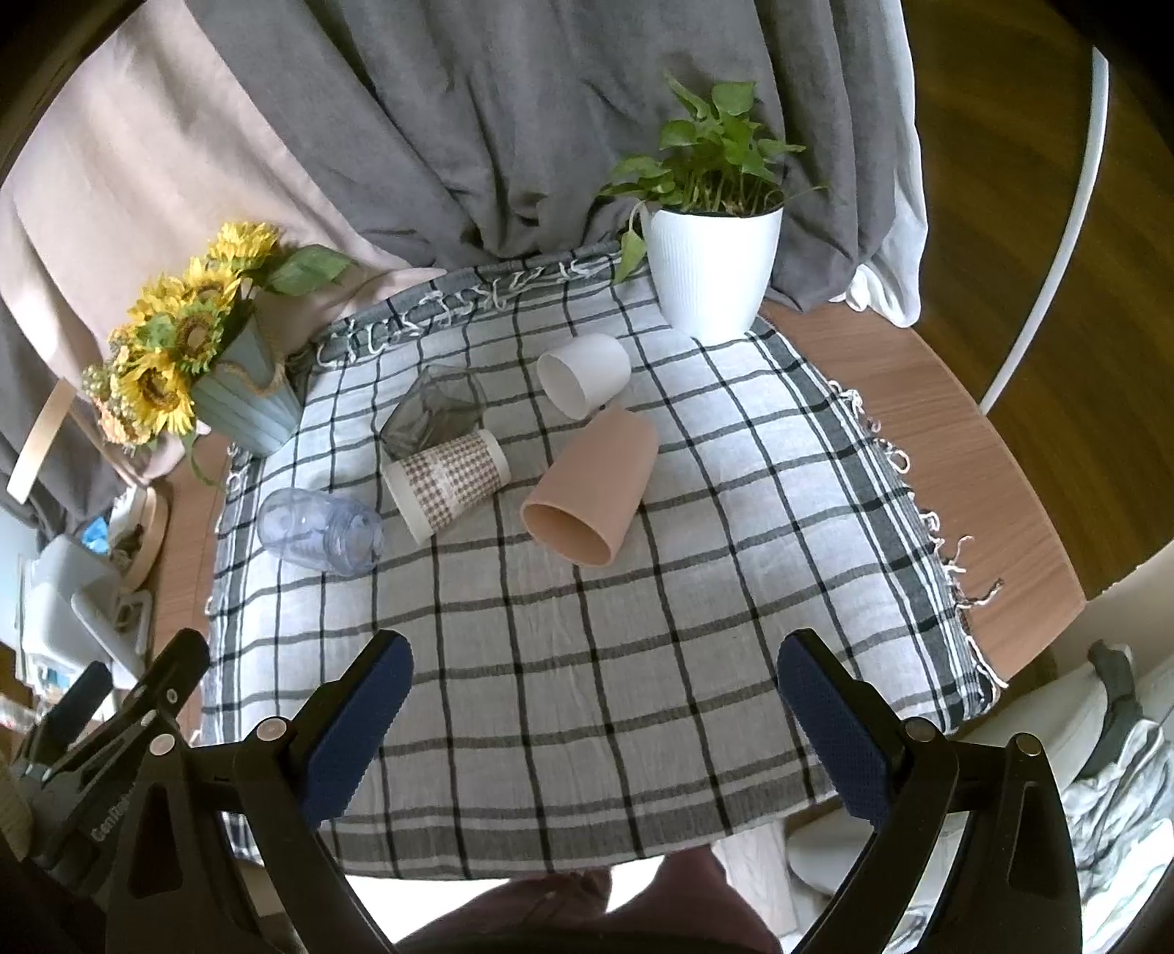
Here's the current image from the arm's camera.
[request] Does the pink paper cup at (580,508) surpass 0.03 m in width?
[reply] yes
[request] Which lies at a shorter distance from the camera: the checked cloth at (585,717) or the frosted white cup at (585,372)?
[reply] the checked cloth
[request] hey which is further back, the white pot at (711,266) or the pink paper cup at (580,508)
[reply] the white pot
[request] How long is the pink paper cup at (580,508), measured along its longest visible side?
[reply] 0.12 m
